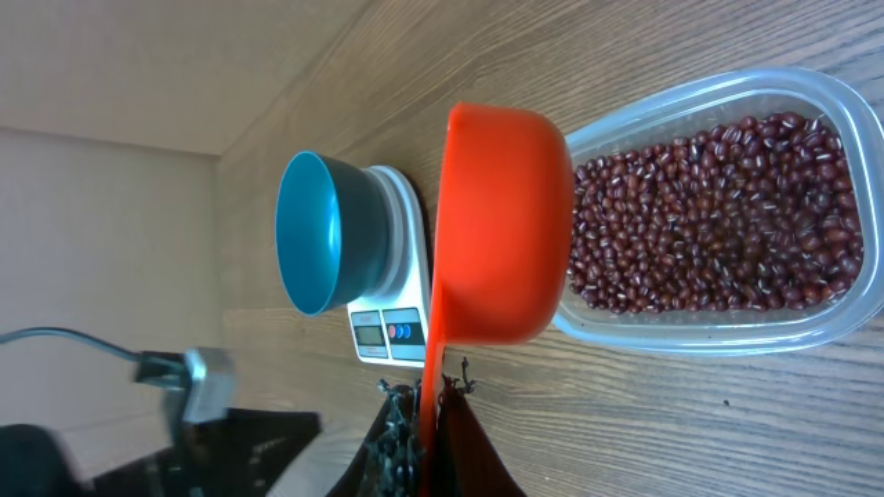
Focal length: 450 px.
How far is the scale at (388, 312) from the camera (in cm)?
49.7
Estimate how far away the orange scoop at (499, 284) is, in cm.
9.2
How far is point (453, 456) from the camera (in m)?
0.065
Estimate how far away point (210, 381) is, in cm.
29.9
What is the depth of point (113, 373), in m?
0.958
